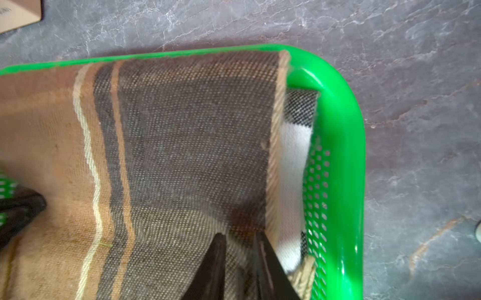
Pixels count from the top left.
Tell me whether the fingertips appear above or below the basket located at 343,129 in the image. The fingertips appear below the basket located at 343,129 in the image.
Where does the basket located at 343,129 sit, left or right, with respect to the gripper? The answer is right.
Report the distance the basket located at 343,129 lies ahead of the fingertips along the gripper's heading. 1.7 in.
